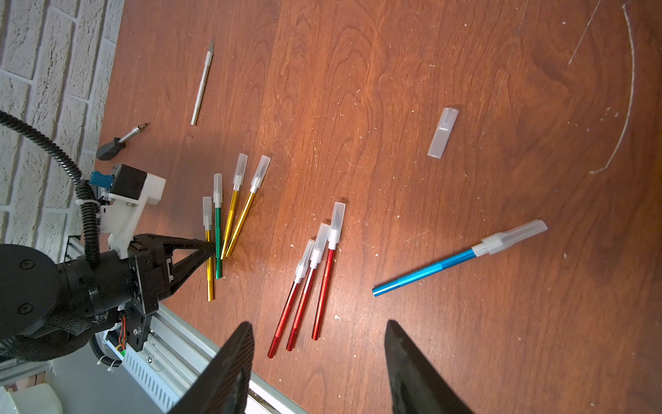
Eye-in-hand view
Between the capped blue knife @ [430, 269] and the uncapped silver knife @ [202, 81], which would min() with key set to pixel x return, the capped blue knife @ [430, 269] or the uncapped silver knife @ [202, 81]? -> the uncapped silver knife
Suppose the photo is turned upside down. Does the capped blue knife @ [430, 269] end up nearer the top than the uncapped silver knife @ [202, 81]? -> yes
Which direction, right or left, would you tug the uncapped silver knife @ [202, 81] to get it nearer the middle of the image? -> right
If the capped blue knife @ [430, 269] slid a bit rightward in the camera's view, would the room between it and the gripper become smaller or larger? -> larger
If a function returns true when its first argument is nearer the camera, does `check(the uncapped silver knife @ [202, 81], the capped blue knife @ [430, 269])` return true? -> no
